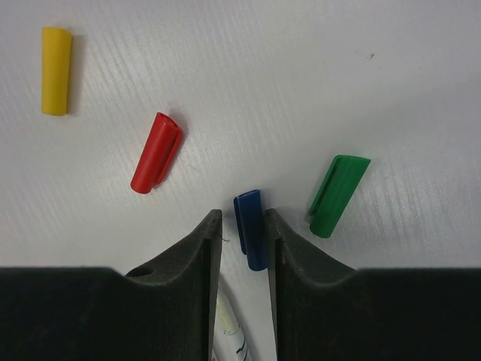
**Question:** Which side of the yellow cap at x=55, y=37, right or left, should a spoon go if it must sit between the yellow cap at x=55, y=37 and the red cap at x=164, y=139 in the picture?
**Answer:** right

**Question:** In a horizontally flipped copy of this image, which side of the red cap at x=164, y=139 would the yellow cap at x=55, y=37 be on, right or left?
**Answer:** right

